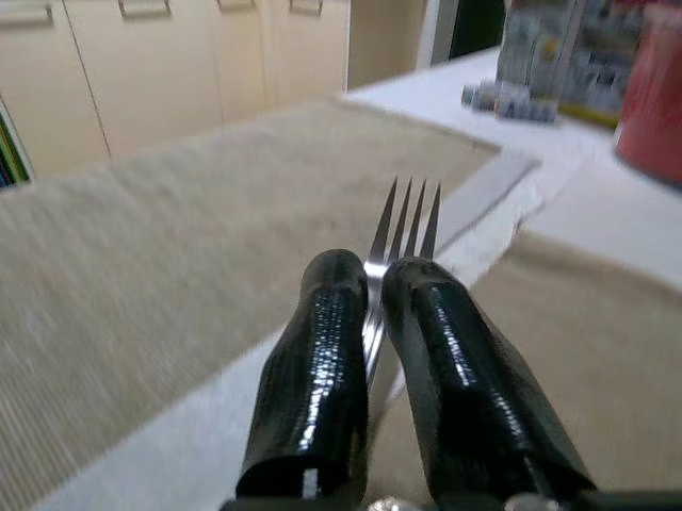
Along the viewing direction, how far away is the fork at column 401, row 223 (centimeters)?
20.1 centimeters
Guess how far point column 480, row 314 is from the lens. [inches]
2.9 inches
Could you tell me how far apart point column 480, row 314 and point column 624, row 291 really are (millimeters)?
127 millimeters
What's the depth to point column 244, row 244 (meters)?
0.184 meters
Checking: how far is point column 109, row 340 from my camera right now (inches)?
5.4 inches
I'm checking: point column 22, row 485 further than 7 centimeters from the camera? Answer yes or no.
yes
